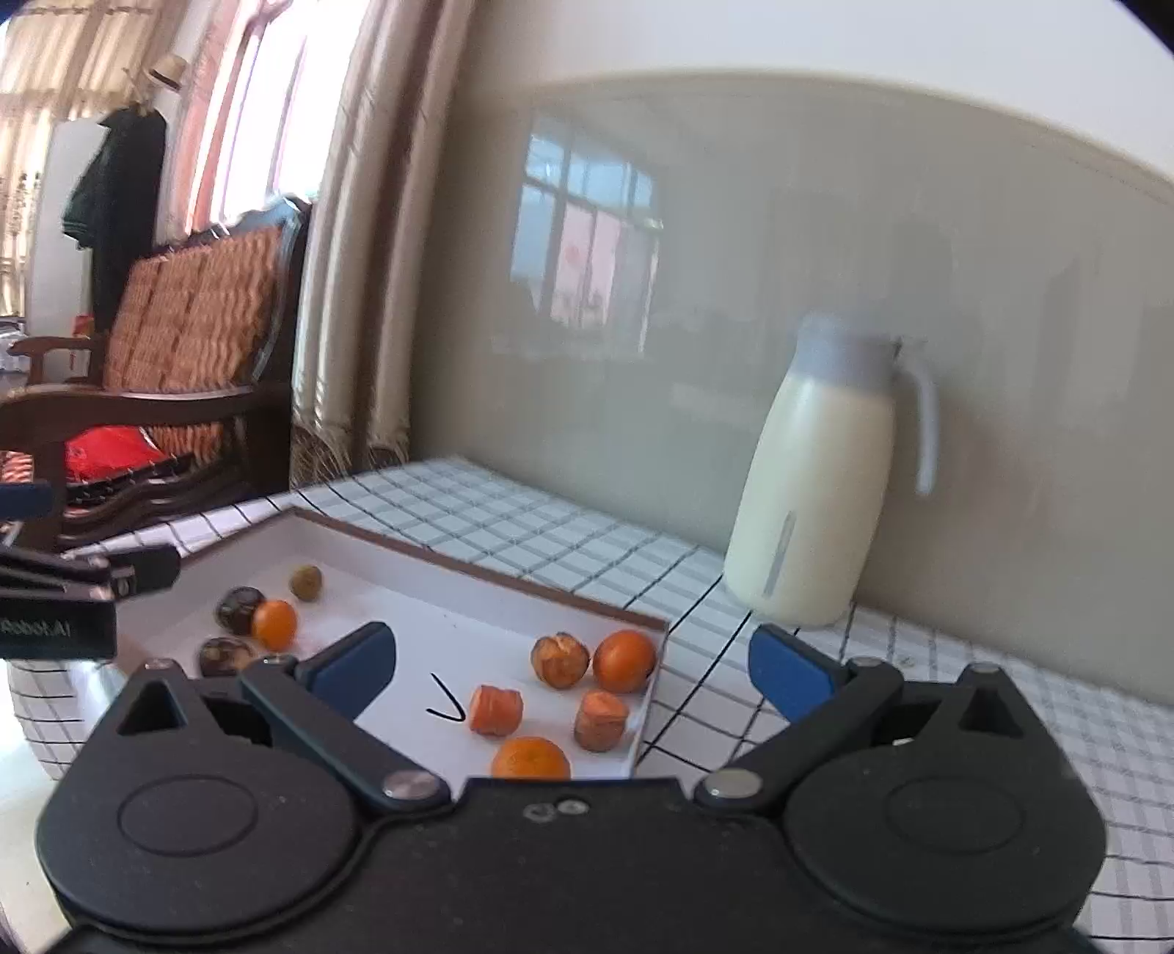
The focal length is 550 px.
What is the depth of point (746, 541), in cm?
48.8
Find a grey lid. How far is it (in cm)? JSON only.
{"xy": [833, 352], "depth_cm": 41.3}
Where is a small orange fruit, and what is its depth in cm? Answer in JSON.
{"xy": [625, 657], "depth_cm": 33.8}
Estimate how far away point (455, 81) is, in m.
0.643
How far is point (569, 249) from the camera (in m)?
0.654
